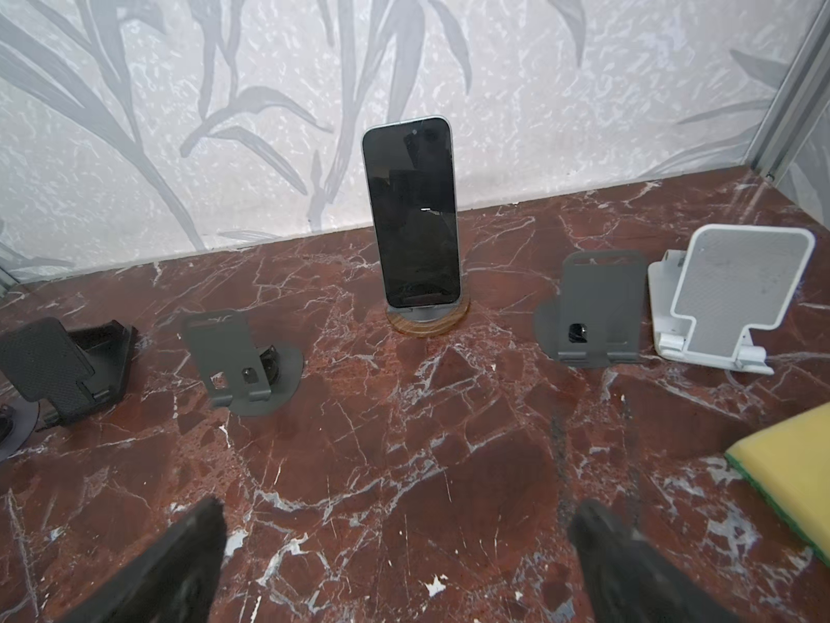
Query: Would a person facing the camera need to reach to their left to get the white stand seen at (723, 288)?
Result: yes
Query: From the camera's view, which side of the sponge faces away from the phone, right or left, so a sideways reach there won't hit the phone?
Result: right
Query: Seen from the camera, would moving rightward make the gripper's sideways miss of the sponge worse?
Result: no
